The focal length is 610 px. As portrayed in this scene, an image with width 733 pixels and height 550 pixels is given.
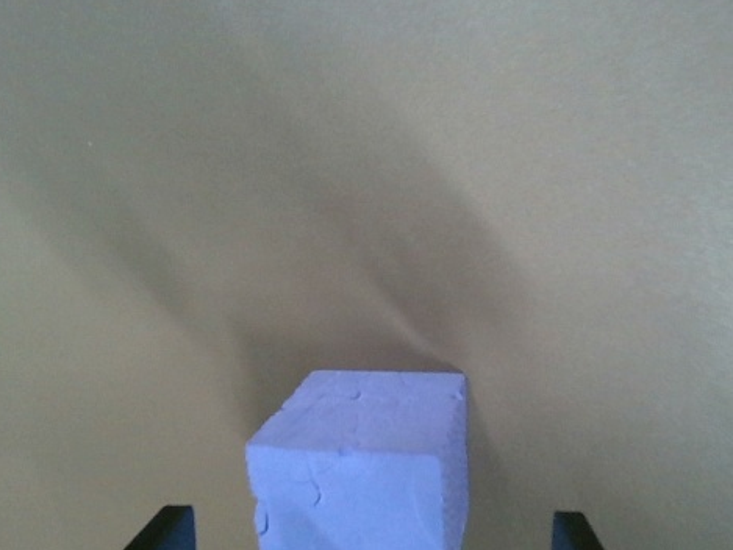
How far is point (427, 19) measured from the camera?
7.62 inches

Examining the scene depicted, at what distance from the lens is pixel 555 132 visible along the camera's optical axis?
0.628ft

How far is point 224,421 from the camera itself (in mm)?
253

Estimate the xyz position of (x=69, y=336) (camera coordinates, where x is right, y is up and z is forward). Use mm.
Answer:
(-124, -26, 262)

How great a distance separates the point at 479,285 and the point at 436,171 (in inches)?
1.65

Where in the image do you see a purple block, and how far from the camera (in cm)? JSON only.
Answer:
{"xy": [364, 513], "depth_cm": 17.8}

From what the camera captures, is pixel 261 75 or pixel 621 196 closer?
pixel 621 196

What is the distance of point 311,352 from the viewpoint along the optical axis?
0.234 meters

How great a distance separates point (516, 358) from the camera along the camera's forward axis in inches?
8.41

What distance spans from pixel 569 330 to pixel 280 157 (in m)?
0.118

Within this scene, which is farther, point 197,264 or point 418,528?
point 197,264

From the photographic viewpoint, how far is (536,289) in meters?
0.205

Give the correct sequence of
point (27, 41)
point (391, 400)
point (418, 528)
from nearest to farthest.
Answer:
point (418, 528), point (391, 400), point (27, 41)

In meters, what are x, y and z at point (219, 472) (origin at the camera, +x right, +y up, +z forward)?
(-0.063, -0.085, 0.261)

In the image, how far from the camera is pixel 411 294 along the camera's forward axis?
218 mm

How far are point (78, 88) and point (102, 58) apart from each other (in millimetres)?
15

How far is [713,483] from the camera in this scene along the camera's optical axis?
0.205m

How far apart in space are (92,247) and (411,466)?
6.18 inches
